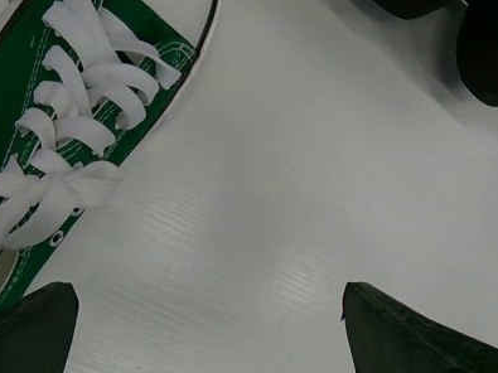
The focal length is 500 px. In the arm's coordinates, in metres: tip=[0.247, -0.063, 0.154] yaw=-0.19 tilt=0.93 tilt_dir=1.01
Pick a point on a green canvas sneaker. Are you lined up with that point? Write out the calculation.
Green canvas sneaker: pixel (86, 62)
Where the gripper would land if it went straight down: (109, 257)
Error right in the picture: about -0.021 m
Error up in the picture: about 0.091 m
Picture right, in the arm's axes = (cos(yaw), sin(yaw)) = (cos(-0.19), sin(-0.19)) = (0.982, -0.189)
Picture up, in the arm's axes = (-sin(yaw), cos(yaw)) = (0.189, 0.982)
Move = error right * picture right + error up * picture up = -0.021 * (0.982, -0.189) + 0.091 * (0.189, 0.982) = (-0.003, 0.093) m
Target = tip + move = (0.247, -0.063) + (-0.003, 0.093) = (0.244, 0.030) m
Length of the move = sqrt((-0.003)^2 + 0.093^2) = 0.093 m
Lined up (within 0.02 m)? 0.093 >= 0.02, so no
